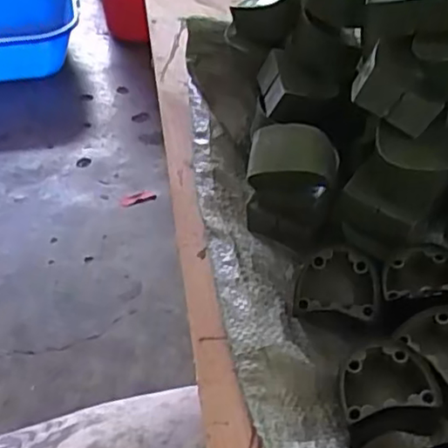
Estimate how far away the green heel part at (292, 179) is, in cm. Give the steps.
Edges: (296, 123), (296, 250)
Actual size ≈ 7.3 cm
Apparent size = 250 - 123 = 127 px
Focal length ≈ 620 px
Depth = focal length * actual size / apparent size = 620 * 7.3 / 127 = 35.6 cm
